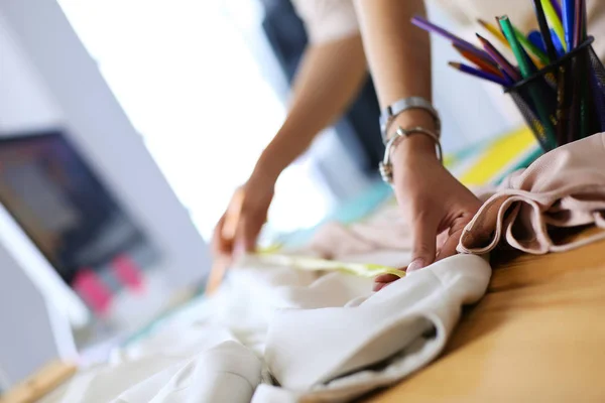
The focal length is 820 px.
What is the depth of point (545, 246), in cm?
66.9
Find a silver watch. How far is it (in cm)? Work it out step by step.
Location: (403, 108)
Endpoints: (380, 119), (436, 109)
Size in the image = sqrt((436 - 380)**2 + (119 - 109)**2) = 57 px
Real size ~ 6.0 cm
Distance = focal length * real size / size in the image = 820 * 6.0 / 57 = 86.3 cm
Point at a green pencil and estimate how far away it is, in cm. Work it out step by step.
Location: (530, 86)
Endpoints: (504, 15), (553, 147)
Size in the image = sqrt((553 - 504)**2 + (147 - 15)**2) = 141 px
Real size ~ 13.1 cm
Distance = focal length * real size / size in the image = 820 * 13.1 / 141 = 76.2 cm
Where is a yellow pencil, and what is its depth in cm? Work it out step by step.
Location: (505, 41)
Endpoints: (477, 19), (542, 66)
Size in the image = sqrt((542 - 477)**2 + (66 - 19)**2) = 80 px
Real size ~ 8.0 cm
Distance = focal length * real size / size in the image = 820 * 8.0 / 80 = 82.0 cm
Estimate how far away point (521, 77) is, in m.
0.771
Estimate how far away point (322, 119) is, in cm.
118.0
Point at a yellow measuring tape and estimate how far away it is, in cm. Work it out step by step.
Location: (322, 264)
Endpoints: (245, 258), (404, 274)
Size in the image = sqrt((404 - 245)**2 + (274 - 258)**2) = 160 px
Real size ~ 19.0 cm
Distance = focal length * real size / size in the image = 820 * 19.0 / 160 = 97.4 cm
